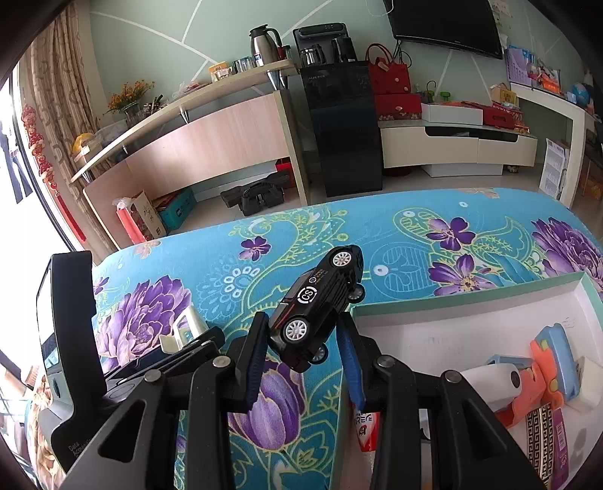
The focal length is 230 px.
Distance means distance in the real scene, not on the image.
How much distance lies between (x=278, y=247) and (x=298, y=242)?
0.03 meters

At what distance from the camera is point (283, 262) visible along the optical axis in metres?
0.26

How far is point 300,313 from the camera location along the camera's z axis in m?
0.10

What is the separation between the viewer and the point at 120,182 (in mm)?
1142

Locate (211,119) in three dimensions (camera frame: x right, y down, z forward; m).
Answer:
(-0.513, -0.805, 1.083)

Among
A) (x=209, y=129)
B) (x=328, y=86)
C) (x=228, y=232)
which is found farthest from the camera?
(x=209, y=129)

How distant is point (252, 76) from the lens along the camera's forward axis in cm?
65.3

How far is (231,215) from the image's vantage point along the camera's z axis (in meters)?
1.33

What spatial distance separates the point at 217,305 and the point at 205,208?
145.4 centimetres

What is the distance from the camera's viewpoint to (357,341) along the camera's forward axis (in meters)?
0.10

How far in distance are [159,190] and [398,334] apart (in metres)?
1.72

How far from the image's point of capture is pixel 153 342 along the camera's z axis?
22.1cm

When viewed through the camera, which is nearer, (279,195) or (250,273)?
(250,273)

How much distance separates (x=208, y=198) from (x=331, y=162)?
1012 millimetres

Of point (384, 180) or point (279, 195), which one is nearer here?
point (279, 195)

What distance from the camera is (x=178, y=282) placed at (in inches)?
11.29

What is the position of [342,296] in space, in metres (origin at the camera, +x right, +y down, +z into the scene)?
(0.022, 0.020, 0.120)
